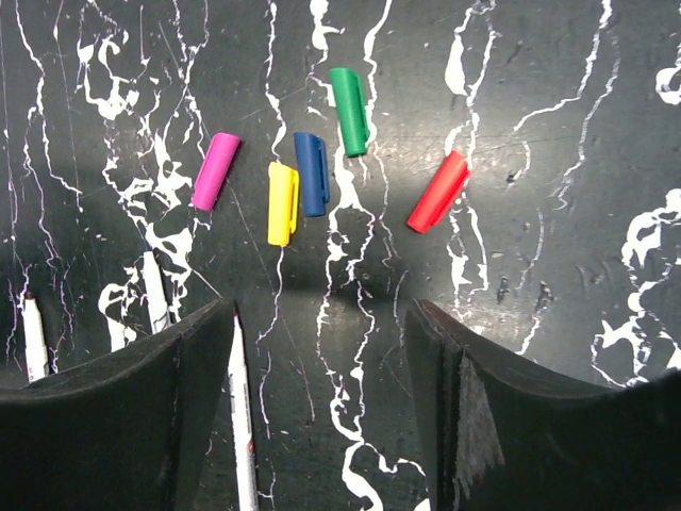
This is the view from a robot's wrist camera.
Depth to the surface at (518, 265), please. Tell me briefly.
Answer: About 0.215m from the camera.
Now find how far the surface at (283, 415) is from the surface at (78, 314). Answer in a sentence.
Answer: The distance is about 0.135m.
I need to know which is nearer the camera, the surface at (417, 22) or the surface at (64, 180). Answer in a sentence.
Answer: That's the surface at (417, 22).
Estimate how far the surface at (64, 180) lies from the surface at (417, 22) in the physical scene. Tell me briefly.
Answer: Roughly 0.208m in a straight line.
Let me know the depth of the surface at (283, 415). Tell me briefly.
Answer: Looks like 0.242m.
Estimate the camera's range to the surface at (78, 314). Answer in a sentence.
Answer: The depth is 0.245m.
Estimate how far from the lens the surface at (566, 353) is. Tell me briefly.
Answer: Estimated at 0.220m.
Compute the depth of the surface at (363, 260) in camera coordinates. Tell me briefly.
Answer: Around 0.223m.
